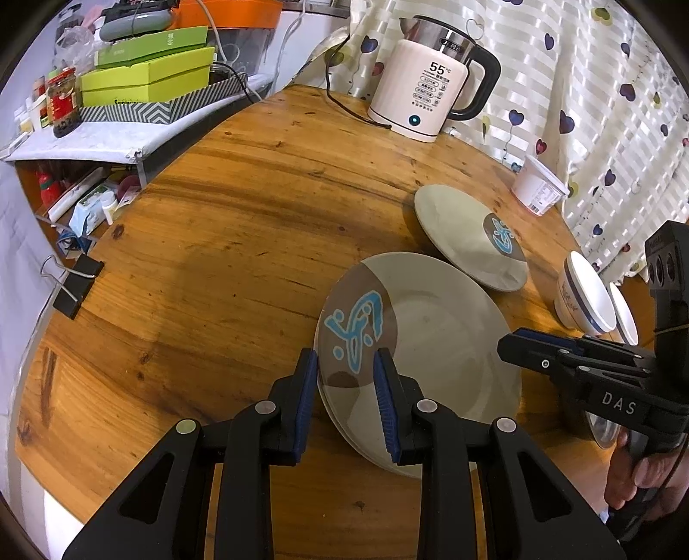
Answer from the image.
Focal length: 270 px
distance camera the spot at (x=503, y=105)
Spell it out.
Answer: forty-six centimetres
Say the depth of the spot at (x=264, y=153). Spell it out.
Answer: twenty-six centimetres
depth from camera for the spot at (x=147, y=419)
Spell it out.
Answer: ten centimetres
What's the as-the-crow-flies distance from the spot at (x=386, y=430) to the spot at (x=503, y=105)? Spell it out.
Answer: seventy-six centimetres
Measure the spot at (x=369, y=432) to the spot at (x=147, y=419), straight line. Spell it out.
Answer: twelve centimetres
